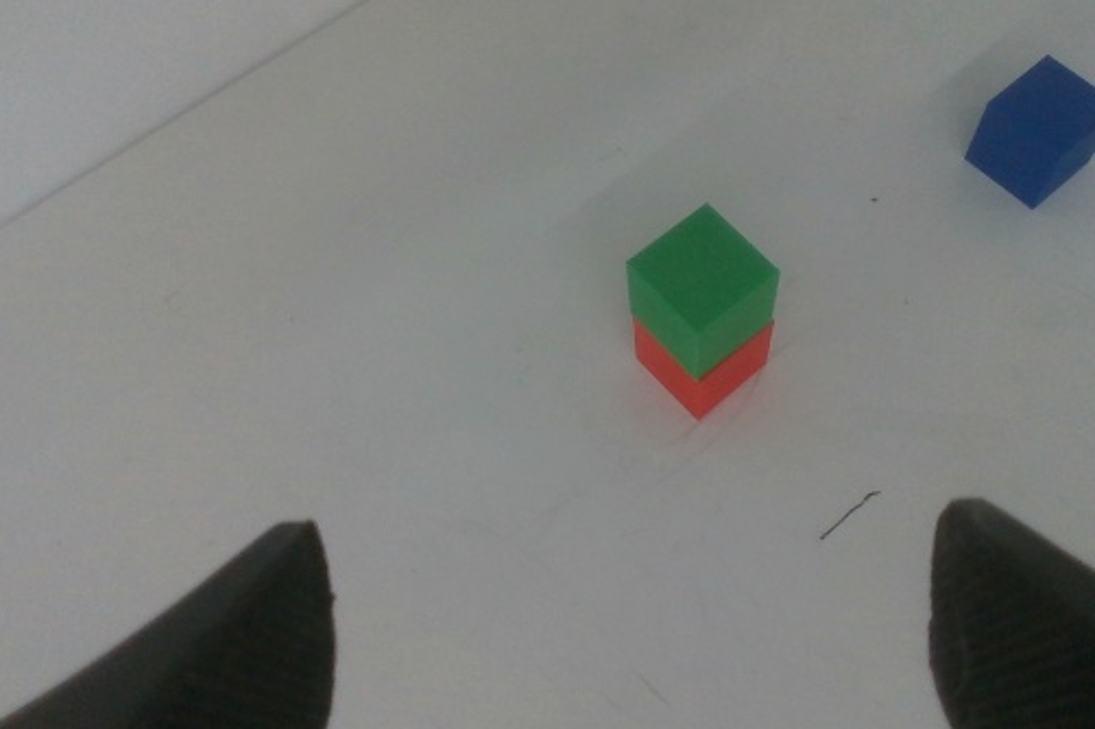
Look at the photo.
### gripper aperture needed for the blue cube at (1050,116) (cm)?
6.0cm

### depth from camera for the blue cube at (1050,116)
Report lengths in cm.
51.4cm

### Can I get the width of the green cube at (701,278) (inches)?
2.5in

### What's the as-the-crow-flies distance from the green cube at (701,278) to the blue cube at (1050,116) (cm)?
22.5cm

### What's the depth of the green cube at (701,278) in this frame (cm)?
42.7cm

